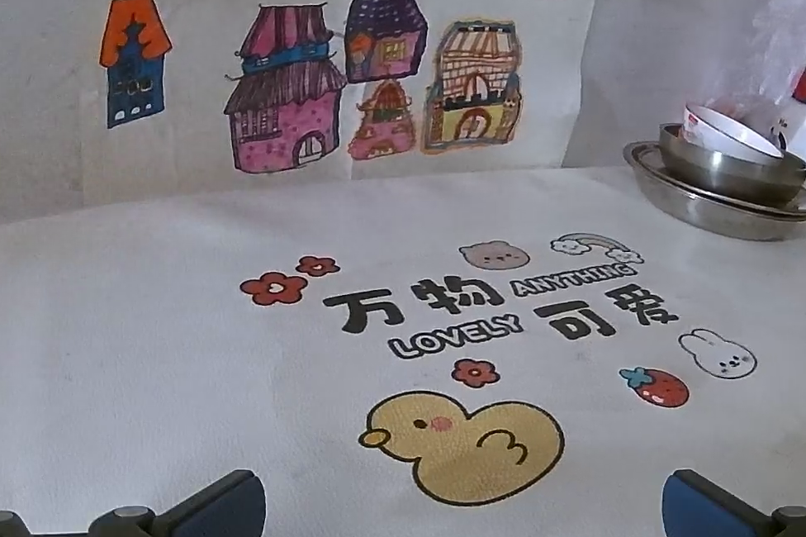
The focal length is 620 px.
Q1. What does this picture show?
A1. A gripper's view of a white, cartoon-printed tabletop with house drawings behind it and a stack of bowls off to the right.

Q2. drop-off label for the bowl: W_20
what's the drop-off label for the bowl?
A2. W_20

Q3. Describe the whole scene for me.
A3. A white surface printed with cartoon pictures and Chinese and English lettering fills most of the view, with two dark gripper fingers at the bottom corners. Colorful drawings of houses are on the pale backdrop behind it. Metal bowls with a white bowl on top are stacked at the right edge.

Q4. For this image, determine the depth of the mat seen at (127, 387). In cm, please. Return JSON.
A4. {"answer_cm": 21.5}

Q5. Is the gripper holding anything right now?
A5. No, there's nothing between its fingers.

